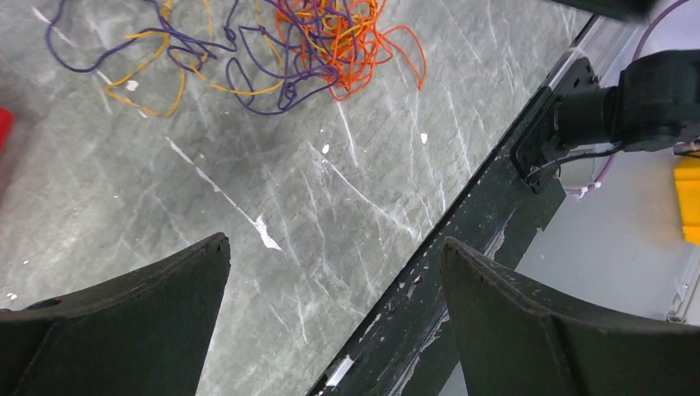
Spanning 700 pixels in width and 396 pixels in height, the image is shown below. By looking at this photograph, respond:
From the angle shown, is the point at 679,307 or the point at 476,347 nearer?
the point at 476,347

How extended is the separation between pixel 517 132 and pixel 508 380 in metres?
0.386

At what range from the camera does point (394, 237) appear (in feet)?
1.095

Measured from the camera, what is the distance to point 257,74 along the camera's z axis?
0.268 m

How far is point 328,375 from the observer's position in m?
0.304

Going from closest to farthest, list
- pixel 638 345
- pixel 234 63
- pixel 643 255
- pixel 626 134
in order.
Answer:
pixel 638 345 → pixel 234 63 → pixel 626 134 → pixel 643 255

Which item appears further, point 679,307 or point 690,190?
point 679,307

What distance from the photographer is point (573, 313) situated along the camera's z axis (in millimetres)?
71

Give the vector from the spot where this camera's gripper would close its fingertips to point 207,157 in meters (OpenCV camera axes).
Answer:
(-0.094, -0.047, 0.103)

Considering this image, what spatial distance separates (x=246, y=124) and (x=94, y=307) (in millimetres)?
208

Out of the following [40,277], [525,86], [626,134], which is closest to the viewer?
[40,277]

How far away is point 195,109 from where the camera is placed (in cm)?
24.8

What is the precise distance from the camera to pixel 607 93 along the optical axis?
381mm

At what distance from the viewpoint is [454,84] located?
0.365 m

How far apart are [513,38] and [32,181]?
46.0 cm

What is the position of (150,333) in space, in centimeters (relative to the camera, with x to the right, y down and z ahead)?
(-5.0, 3.4, 8.9)

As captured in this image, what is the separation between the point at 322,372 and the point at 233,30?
28.1 centimetres

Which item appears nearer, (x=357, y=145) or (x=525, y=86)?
(x=357, y=145)

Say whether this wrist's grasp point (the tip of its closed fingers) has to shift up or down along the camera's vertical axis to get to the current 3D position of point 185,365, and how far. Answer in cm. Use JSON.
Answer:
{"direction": "down", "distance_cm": 3.3}

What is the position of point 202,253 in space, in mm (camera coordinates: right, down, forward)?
(-50, 18, 120)

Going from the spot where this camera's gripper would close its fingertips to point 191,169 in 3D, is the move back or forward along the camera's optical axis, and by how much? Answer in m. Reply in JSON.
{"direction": "forward", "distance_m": 0.099}

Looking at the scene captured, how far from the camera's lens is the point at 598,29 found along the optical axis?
49.3 centimetres

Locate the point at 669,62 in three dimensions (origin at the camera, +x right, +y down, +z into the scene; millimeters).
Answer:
(295, -127, 326)

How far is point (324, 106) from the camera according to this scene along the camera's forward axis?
0.295m

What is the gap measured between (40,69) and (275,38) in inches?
5.85

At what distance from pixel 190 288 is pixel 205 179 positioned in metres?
0.157

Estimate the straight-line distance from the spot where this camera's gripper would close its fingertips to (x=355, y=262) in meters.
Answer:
0.169
